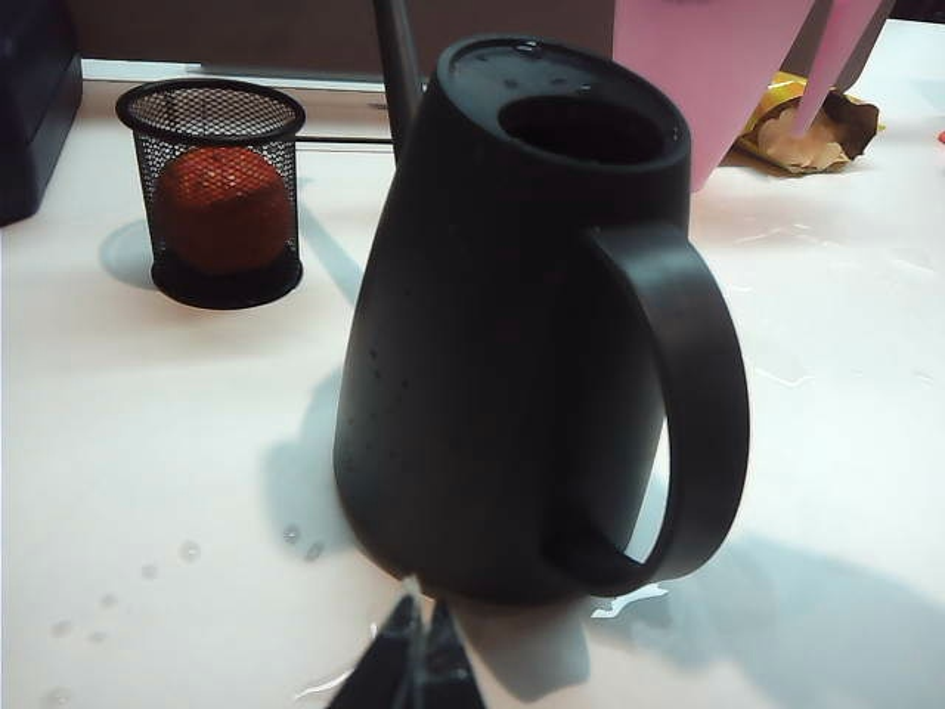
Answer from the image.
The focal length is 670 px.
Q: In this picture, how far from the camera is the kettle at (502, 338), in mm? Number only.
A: 195
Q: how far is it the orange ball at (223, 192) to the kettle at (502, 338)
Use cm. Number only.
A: 21.2
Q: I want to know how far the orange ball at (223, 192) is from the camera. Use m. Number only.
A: 0.338
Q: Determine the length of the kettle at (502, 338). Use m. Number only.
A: 0.195
